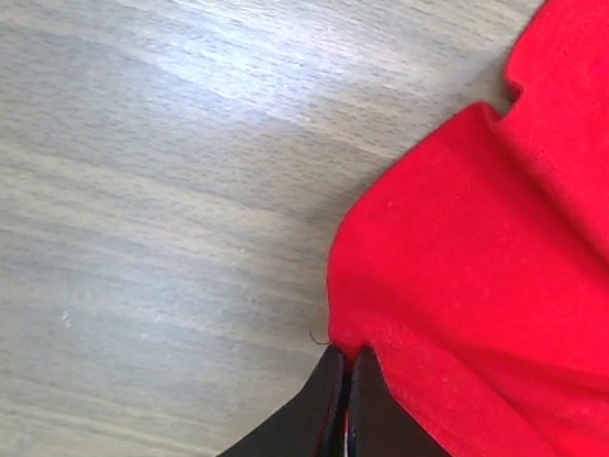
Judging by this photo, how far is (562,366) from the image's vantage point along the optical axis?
0.186 m

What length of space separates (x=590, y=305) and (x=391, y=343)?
0.066 meters

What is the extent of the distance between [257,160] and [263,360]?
0.063 m

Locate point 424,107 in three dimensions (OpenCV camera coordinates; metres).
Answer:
(0.036, -0.036, 0.178)

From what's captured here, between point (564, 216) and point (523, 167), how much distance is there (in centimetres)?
2.1

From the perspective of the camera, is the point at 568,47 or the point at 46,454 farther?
the point at 46,454

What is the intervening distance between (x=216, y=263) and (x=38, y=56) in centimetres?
7.5

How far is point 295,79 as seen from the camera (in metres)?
0.178

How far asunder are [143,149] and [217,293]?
0.048m

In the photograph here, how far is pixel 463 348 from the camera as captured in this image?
187mm

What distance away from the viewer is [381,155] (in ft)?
0.590

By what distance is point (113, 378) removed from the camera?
19.3cm

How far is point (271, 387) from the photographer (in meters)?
0.192

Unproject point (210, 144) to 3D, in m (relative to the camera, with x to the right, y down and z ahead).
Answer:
(-0.027, -0.024, 0.181)

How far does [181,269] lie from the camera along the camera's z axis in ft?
0.614

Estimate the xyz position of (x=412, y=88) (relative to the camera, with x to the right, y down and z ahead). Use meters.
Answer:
(0.032, -0.041, 0.177)

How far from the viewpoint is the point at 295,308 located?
0.188 m

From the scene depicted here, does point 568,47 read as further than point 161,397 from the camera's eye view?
No

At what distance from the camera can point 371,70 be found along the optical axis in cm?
17.7

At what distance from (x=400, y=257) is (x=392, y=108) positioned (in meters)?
0.045
